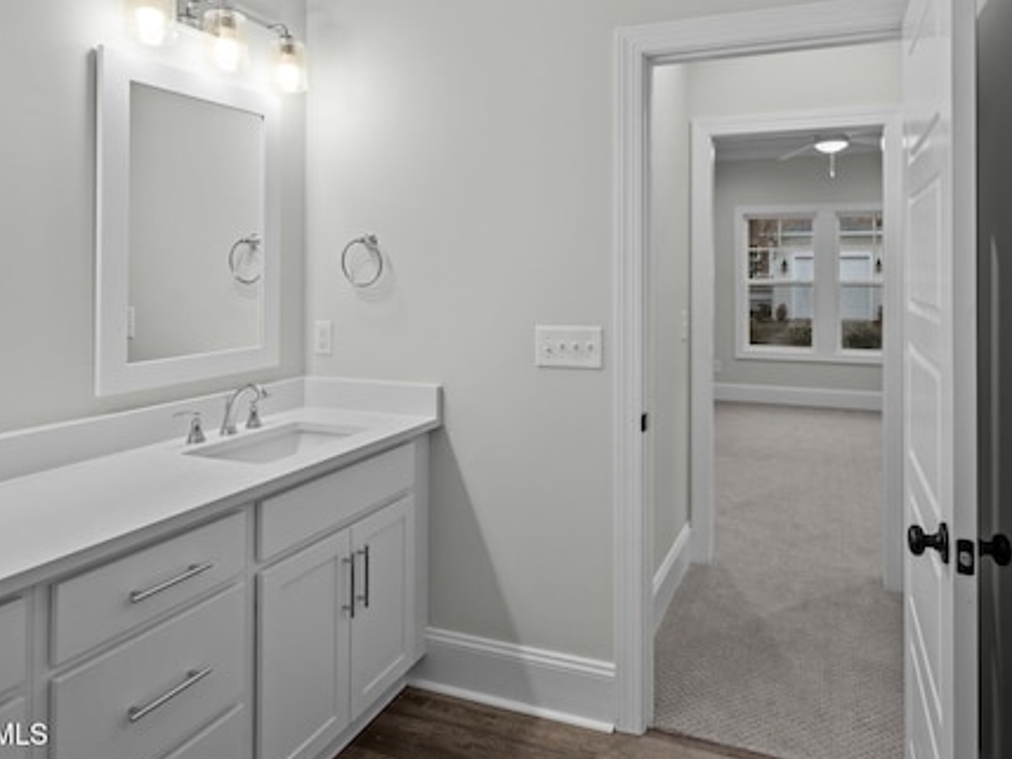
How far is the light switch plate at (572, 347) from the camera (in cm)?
215.2
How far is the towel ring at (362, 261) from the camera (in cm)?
242.5
